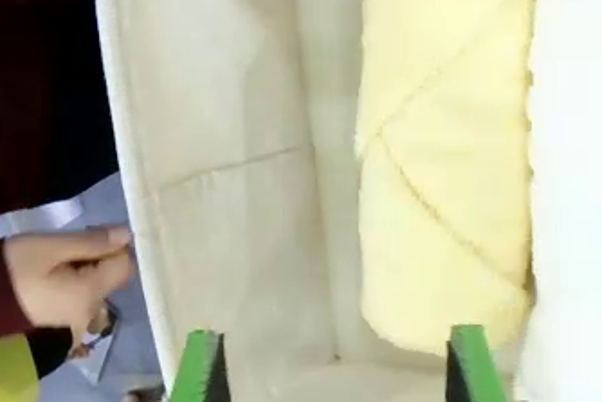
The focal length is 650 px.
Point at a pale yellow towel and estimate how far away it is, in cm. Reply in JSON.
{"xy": [447, 87], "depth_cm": 25.2}
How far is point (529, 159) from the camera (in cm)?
25.1
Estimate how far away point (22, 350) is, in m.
1.53
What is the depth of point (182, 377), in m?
0.13
